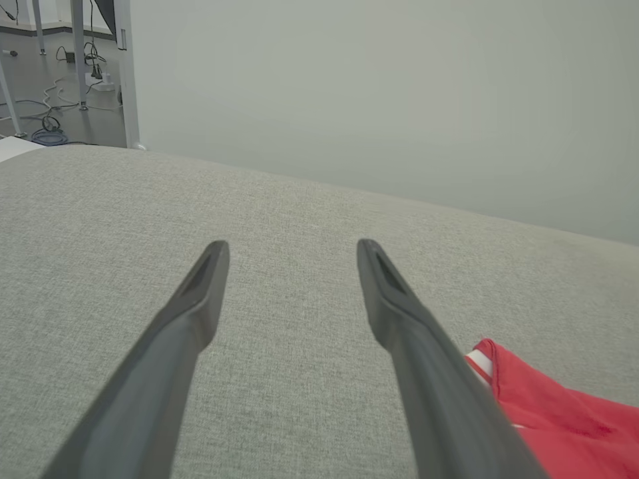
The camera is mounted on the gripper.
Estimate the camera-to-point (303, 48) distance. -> 538 millimeters
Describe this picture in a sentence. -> Two dark gripper fingers reach over a grey fabric-like surface with a red cloth item at the lower right, a pale panel behind, and cables on the floor in the background.
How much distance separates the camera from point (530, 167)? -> 663 millimeters
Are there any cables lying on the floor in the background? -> Yes, at the upper left.
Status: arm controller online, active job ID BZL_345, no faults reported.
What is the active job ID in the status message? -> BZL_345
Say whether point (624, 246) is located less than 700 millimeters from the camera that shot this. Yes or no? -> Yes
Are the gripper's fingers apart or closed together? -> The gripper's fingers are open, with a gap between them.
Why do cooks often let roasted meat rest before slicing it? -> Resting helps the meat hold on to its juices, so it stays moist when sliced.
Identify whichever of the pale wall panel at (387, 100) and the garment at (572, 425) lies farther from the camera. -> The pale wall panel
